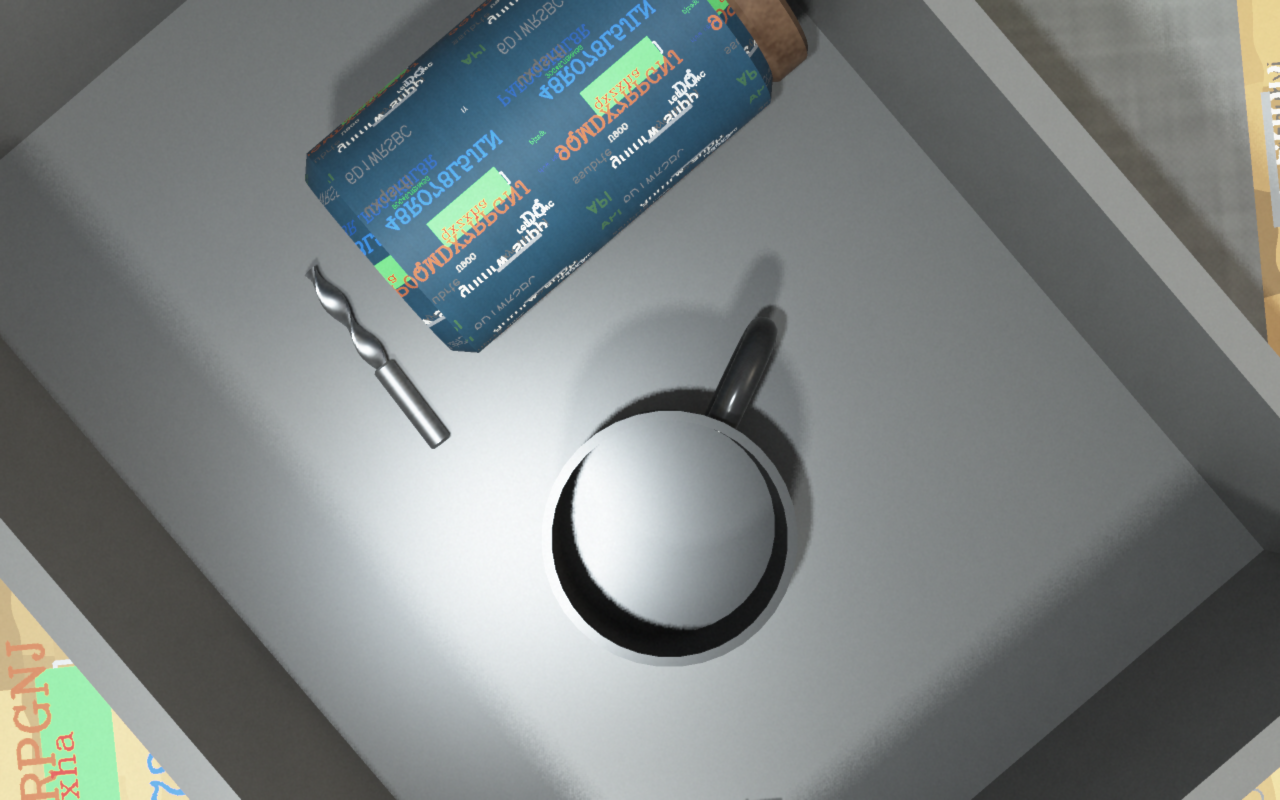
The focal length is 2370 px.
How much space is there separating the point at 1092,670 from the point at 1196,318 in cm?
20.2

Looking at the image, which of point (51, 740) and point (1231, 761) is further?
point (51, 740)

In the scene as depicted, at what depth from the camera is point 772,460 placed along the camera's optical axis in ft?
2.64

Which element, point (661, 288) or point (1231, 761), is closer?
point (1231, 761)

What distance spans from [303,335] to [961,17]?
273 millimetres

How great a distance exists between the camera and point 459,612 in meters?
0.80

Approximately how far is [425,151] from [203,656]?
0.548 ft

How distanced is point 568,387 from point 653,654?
113mm

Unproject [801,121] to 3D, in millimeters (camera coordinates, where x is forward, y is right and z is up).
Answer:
(804, 55, 94)

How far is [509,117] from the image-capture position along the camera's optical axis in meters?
0.71

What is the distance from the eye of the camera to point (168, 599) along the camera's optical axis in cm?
73.4

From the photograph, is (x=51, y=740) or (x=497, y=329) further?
(x=51, y=740)

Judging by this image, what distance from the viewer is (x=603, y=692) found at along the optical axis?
80.4 centimetres

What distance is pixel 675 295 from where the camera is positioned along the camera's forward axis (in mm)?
804

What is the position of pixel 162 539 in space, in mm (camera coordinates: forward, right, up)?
(789, -159, -46)

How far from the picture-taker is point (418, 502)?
2.638ft

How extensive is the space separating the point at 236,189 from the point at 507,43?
13.5 cm

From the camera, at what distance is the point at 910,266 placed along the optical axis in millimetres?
804

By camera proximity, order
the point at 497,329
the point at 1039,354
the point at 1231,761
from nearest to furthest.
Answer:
1. the point at 1231,761
2. the point at 497,329
3. the point at 1039,354

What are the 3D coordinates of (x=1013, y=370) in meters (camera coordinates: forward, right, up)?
(0.804, 0.127, 0.010)

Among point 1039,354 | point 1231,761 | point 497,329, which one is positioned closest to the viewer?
point 1231,761

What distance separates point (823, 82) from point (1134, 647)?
0.22 meters

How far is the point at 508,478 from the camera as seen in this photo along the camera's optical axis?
80.4 centimetres
